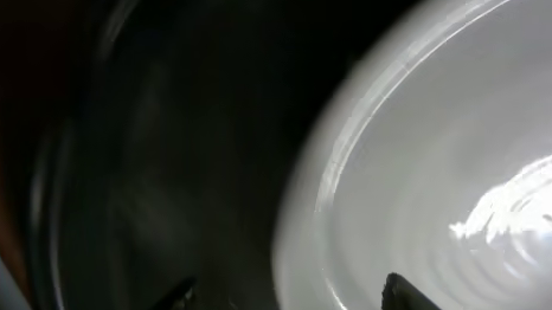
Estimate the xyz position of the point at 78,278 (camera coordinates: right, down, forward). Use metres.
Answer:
(-0.066, 0.042, 0.132)

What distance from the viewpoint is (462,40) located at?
97 millimetres

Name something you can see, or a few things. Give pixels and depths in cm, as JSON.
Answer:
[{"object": "plate", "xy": [485, 160], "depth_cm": 11.3}]

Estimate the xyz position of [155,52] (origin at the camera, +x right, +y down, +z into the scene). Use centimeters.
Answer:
(-3.1, -2.6, 10.1)

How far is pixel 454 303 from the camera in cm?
13.9

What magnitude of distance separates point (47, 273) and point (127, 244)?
0.087 feet

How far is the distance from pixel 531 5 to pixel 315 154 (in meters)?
0.067

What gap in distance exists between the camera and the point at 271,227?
126mm

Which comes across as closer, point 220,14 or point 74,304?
point 220,14

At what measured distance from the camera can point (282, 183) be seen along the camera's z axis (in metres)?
0.119

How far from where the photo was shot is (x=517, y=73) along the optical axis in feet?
0.329

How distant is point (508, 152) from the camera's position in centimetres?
11.1

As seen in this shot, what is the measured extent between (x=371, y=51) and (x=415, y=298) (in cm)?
6.1

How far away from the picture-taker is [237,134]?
111 mm

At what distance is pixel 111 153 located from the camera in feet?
0.377

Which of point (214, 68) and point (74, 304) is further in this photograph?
point (74, 304)

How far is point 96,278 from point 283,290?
0.065 metres
